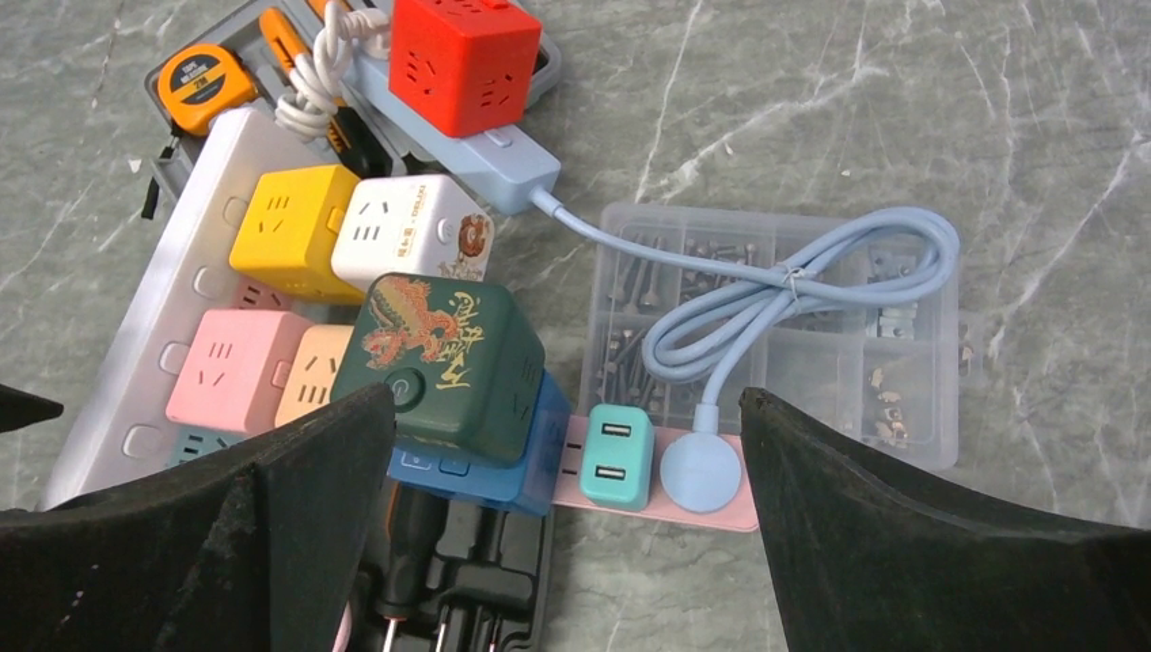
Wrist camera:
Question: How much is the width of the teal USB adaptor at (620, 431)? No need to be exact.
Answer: ~0.03 m.

